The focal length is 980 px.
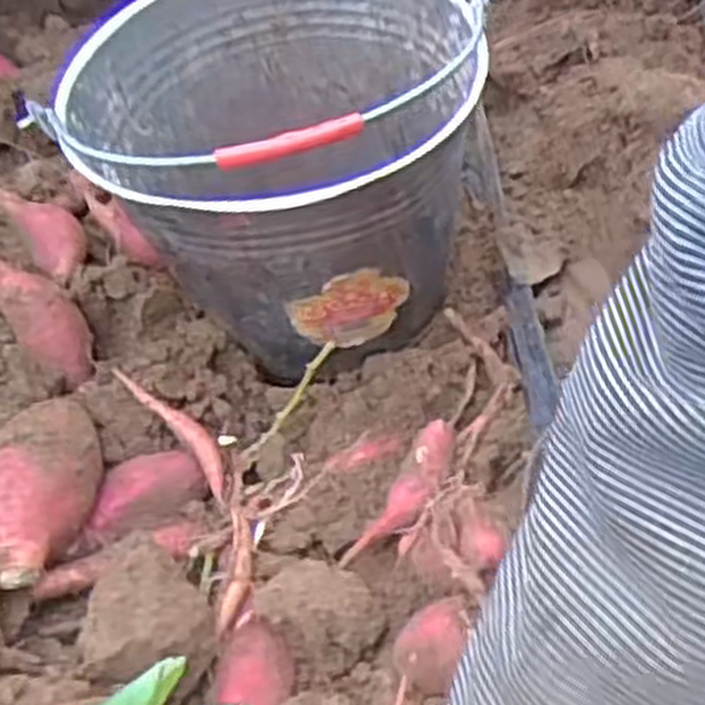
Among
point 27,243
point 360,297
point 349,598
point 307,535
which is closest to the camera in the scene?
point 349,598

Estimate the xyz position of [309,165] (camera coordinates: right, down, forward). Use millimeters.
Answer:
(-29, -123, 645)

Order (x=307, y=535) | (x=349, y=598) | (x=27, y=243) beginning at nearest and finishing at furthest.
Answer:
(x=349, y=598) < (x=307, y=535) < (x=27, y=243)

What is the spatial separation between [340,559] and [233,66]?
1.527ft

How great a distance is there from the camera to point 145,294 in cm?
85.4

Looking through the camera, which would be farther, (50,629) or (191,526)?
(191,526)

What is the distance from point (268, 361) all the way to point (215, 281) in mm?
140

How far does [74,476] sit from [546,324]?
379 millimetres

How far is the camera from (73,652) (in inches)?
24.99

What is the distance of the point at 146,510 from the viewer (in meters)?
0.732

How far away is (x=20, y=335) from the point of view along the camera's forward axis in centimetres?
82.2

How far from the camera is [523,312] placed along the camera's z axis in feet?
2.643

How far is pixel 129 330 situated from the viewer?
2.811ft

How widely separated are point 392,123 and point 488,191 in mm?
397

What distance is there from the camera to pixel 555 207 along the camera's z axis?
88.9 cm

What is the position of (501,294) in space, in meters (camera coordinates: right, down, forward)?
(0.133, -0.052, 0.870)

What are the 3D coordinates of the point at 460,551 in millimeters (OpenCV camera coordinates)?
(63, 115, 574)

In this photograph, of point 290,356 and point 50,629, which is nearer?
point 50,629

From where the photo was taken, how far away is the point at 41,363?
0.796m

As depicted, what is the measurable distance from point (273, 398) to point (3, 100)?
462 millimetres

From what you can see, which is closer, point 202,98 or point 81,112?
point 81,112

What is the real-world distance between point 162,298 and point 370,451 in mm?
233

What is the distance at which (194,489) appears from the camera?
2.469ft
